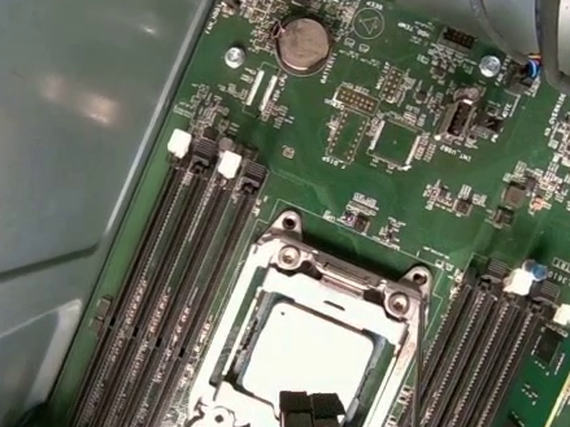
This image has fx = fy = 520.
The camera is separated from the cover at [347, 283] by 7.9 inches.
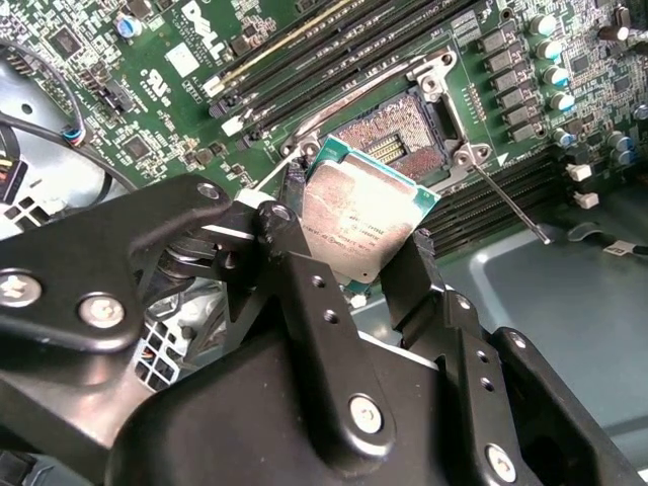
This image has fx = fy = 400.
The camera is separated from the point at [123, 336] by 2.4 inches.
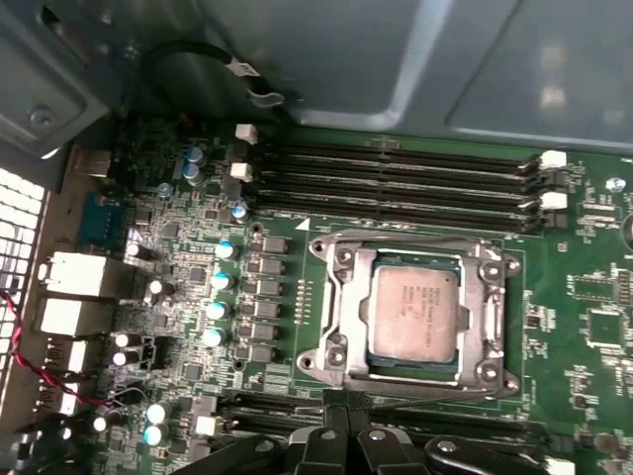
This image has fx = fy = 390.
The camera is separated from the cpu cover at [336, 317] by 7.2 inches.
